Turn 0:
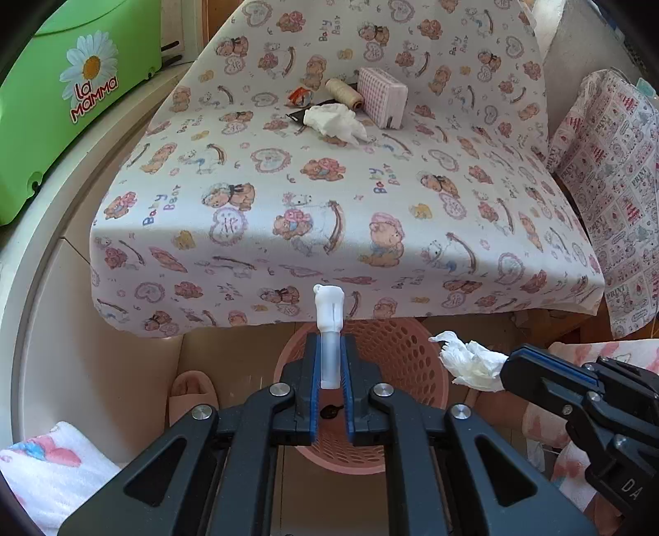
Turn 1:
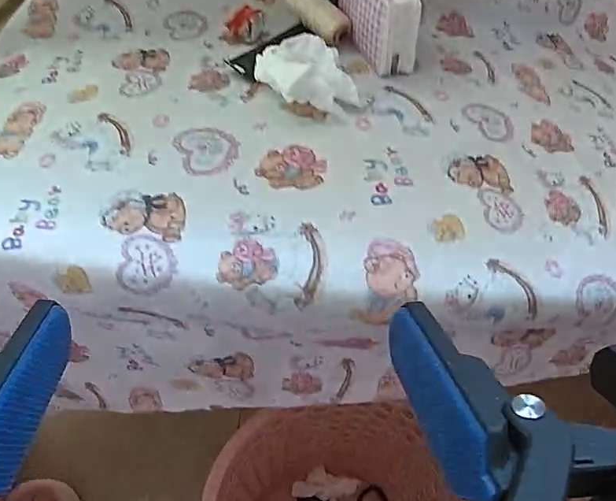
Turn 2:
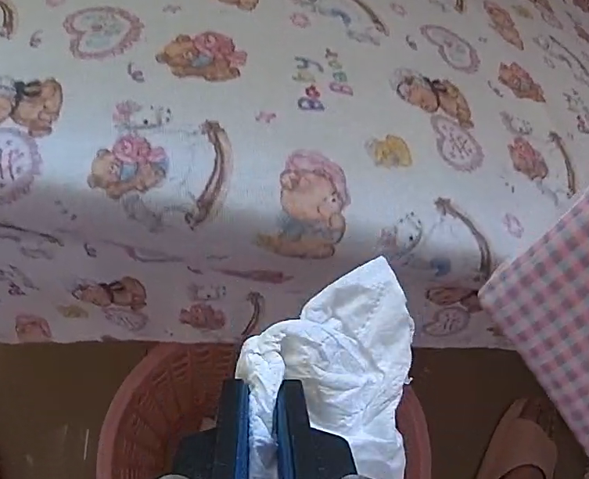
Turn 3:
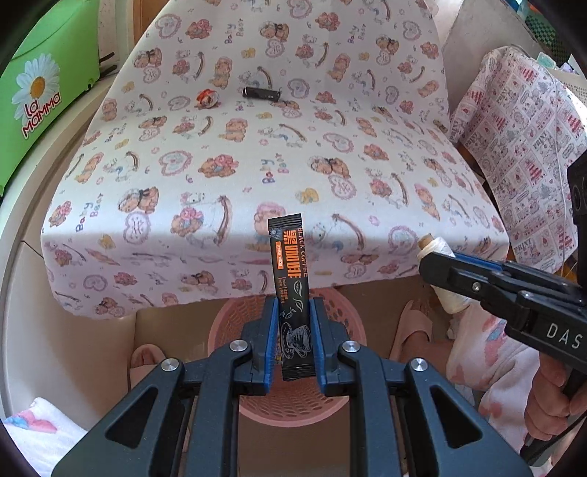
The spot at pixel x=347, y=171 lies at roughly 198 millimeters from the camera.
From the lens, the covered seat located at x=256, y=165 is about 182 millimeters away.
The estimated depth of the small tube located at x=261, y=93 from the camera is 243 millimeters.
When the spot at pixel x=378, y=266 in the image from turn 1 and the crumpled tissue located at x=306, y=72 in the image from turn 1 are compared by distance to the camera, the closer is the spot at pixel x=378, y=266 in the image from turn 1.
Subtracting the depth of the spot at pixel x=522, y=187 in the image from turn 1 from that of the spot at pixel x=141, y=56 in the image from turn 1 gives 36 millimeters.
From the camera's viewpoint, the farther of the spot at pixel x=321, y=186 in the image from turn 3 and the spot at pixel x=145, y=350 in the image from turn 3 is the spot at pixel x=145, y=350 in the image from turn 3.
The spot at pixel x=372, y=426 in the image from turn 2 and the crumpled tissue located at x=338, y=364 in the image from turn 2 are 20 millimeters apart.
